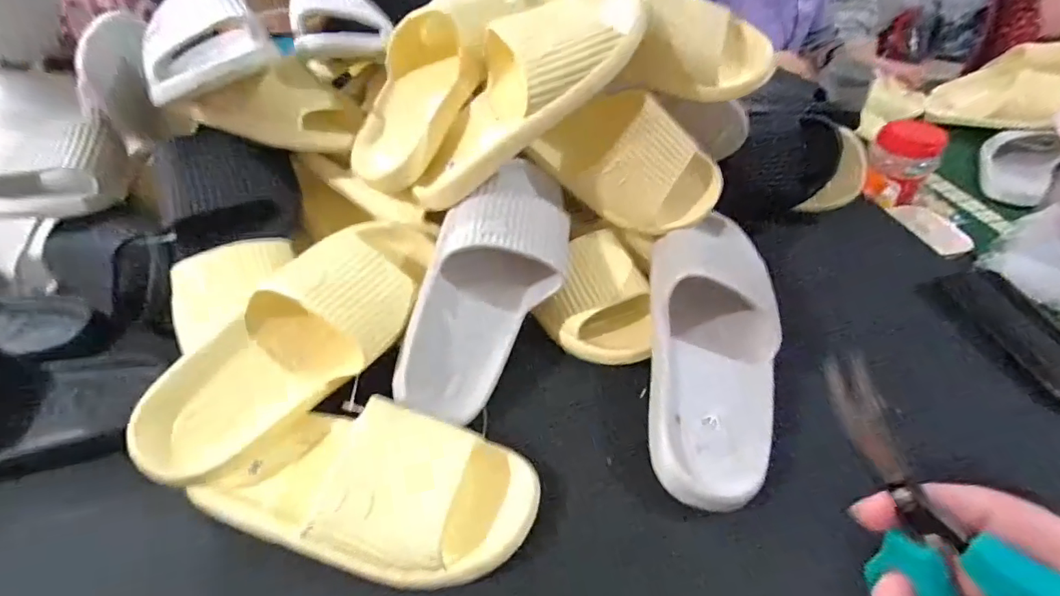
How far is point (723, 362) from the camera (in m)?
0.38
